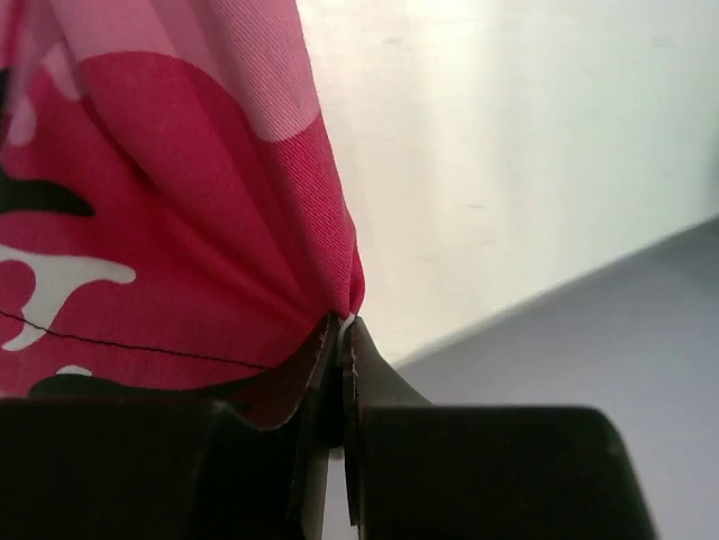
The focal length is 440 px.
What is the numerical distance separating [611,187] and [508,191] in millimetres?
65

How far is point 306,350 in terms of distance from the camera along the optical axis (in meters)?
0.11

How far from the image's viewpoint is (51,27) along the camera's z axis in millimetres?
123

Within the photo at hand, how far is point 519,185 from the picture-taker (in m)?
0.21

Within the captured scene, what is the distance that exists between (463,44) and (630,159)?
0.389 ft

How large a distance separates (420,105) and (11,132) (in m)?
0.14

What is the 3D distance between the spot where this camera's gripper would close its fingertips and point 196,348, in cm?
5.4

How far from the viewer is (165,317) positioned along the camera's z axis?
0.16m

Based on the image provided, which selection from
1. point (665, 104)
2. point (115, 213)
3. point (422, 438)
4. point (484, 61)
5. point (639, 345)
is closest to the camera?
point (422, 438)

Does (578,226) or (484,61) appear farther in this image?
(578,226)

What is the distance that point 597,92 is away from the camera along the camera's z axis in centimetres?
19.8

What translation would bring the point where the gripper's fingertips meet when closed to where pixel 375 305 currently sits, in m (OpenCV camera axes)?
(0.014, -0.002, 0.075)

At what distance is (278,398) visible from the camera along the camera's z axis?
79mm

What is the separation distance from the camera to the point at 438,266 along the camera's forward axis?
8.82 inches

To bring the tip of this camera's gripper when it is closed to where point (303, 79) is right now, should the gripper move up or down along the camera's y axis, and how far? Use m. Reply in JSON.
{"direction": "up", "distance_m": 0.070}

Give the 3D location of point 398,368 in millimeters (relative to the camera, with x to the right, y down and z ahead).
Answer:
(23, 54, 261)

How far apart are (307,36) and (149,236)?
88 mm

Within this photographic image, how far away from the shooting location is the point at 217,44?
0.12 meters

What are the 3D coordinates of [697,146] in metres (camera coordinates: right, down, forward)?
(0.182, -0.070, 0.234)

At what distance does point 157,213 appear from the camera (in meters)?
0.15

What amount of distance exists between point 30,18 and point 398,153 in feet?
0.41

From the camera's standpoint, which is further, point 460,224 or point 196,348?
point 460,224

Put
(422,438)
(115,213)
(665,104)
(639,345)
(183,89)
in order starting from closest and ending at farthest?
(422,438), (183,89), (115,213), (665,104), (639,345)

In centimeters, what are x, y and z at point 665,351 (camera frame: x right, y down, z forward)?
(18.9, 4.6, 26.9)

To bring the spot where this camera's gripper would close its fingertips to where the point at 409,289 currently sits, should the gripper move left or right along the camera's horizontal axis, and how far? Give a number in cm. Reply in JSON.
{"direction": "right", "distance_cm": 3.2}

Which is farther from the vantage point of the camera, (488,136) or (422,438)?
(488,136)

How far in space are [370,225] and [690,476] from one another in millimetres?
204
